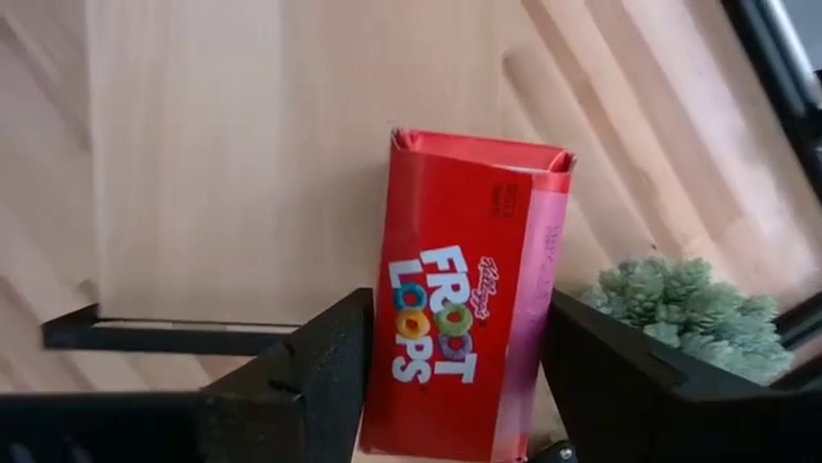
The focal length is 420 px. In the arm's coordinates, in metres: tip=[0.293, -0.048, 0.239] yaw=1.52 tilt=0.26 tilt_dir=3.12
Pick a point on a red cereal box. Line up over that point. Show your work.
Red cereal box: pixel (478, 188)
Spot straight below the gripper: (458, 302)
Gap right in the image ≈ 0.002 m
Gap up in the image ≈ 0.029 m
Image right, in the arm's axes = (cos(yaw), sin(yaw)) = (cos(1.52), sin(1.52)) = (0.051, 0.999)
Image up, in the arm's axes = (-sin(yaw), cos(yaw)) = (-0.999, 0.051)
Move = gap right × image right + gap up × image up = 0.002 × (0.051, 0.999) + 0.029 × (-0.999, 0.051) = (-0.029, 0.003) m
Goal = tip + move = (0.293, -0.048) + (-0.029, 0.003) = (0.264, -0.045) m
Distance to move = √((-0.029)² + 0.003²) = 0.029 m
Lined up already (within 0.02 m)? 0.029 ≥ 0.02, so no
